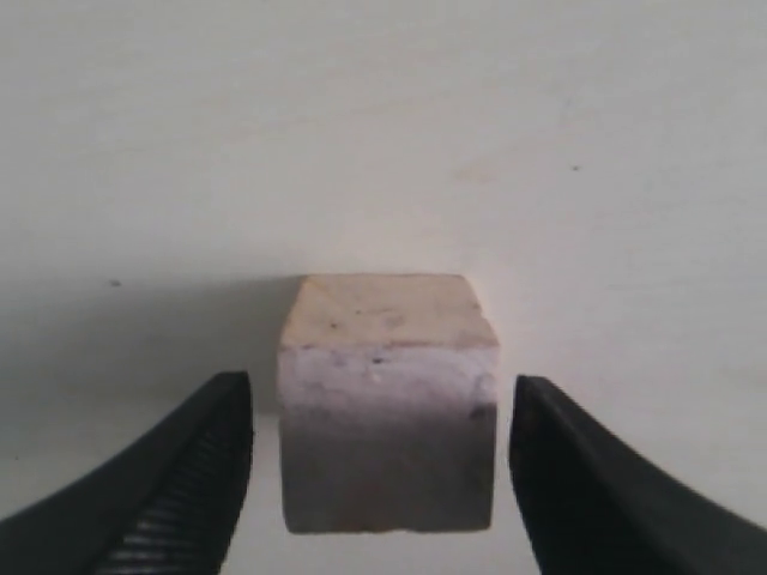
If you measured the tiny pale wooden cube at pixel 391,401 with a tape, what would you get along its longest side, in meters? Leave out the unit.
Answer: 0.055
